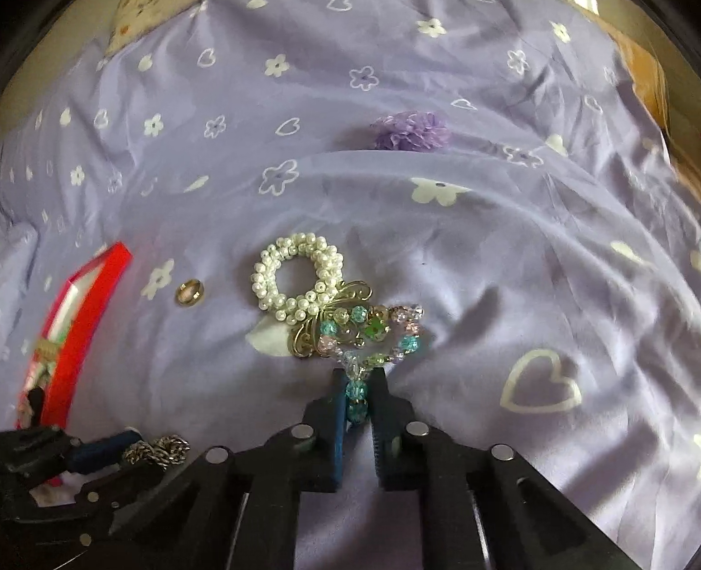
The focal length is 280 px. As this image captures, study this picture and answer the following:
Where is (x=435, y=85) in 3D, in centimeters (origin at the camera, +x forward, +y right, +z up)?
(31.8, 12.0, 29.3)

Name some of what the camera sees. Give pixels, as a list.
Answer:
- white pearl bracelet [295,277]

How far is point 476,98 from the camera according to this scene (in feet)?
1.022

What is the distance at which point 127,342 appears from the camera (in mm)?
171

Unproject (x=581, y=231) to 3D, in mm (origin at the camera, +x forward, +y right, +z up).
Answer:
(140, 157, 41)

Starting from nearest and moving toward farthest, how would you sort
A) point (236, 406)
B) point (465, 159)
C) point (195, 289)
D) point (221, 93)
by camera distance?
point (236, 406)
point (195, 289)
point (465, 159)
point (221, 93)

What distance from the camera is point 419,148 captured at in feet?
0.747

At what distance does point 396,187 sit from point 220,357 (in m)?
0.162

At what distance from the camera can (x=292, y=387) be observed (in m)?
0.124

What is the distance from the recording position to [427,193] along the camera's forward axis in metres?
0.179

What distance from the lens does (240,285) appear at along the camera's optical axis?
0.175 meters

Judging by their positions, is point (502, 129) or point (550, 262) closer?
point (550, 262)

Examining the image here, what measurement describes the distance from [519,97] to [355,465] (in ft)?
1.537

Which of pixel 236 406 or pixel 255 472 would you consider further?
pixel 236 406

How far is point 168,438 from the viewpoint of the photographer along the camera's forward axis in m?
0.113

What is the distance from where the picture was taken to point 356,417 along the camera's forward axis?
10.5cm

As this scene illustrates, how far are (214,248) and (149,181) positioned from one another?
0.992ft

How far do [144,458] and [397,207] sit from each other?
0.218 m
